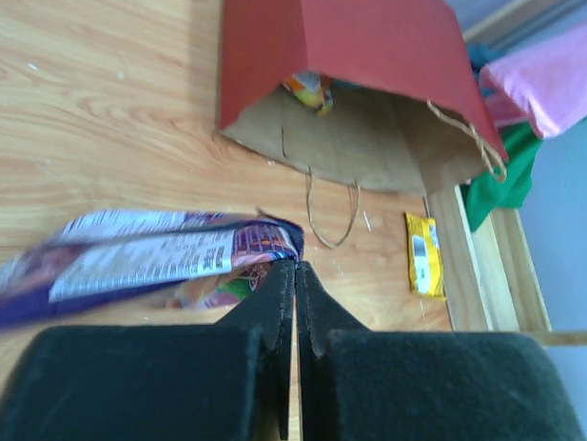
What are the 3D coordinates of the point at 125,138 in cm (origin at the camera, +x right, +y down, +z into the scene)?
(-14.2, -6.9, 31.3)

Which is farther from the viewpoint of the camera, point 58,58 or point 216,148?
point 216,148

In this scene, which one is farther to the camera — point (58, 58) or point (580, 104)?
point (580, 104)

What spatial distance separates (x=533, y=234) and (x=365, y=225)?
1.386 ft

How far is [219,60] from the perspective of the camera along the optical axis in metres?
0.402

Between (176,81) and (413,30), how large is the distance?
23.9 centimetres

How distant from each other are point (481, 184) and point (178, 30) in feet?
1.590

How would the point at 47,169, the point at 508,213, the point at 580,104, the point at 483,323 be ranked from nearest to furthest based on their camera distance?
the point at 47,169 < the point at 580,104 < the point at 483,323 < the point at 508,213

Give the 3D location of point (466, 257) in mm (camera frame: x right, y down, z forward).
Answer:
(250, 54, 531)

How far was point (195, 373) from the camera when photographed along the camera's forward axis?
0.105 feet

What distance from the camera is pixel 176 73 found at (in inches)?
14.28

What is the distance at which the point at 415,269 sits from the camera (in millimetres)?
501

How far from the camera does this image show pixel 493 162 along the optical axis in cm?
46.2

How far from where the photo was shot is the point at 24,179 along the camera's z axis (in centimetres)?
25.9

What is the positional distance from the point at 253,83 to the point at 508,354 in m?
0.325

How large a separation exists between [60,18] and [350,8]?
24.5 cm

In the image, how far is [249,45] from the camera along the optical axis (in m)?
0.348

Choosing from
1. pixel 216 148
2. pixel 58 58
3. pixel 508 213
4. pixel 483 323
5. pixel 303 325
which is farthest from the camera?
pixel 508 213

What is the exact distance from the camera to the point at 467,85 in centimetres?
42.0

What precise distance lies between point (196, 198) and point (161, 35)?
0.553ft

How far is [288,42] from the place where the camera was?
30.2cm

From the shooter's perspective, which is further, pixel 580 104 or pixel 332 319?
pixel 580 104

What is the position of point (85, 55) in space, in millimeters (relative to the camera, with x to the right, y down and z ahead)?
(-175, -138, 310)
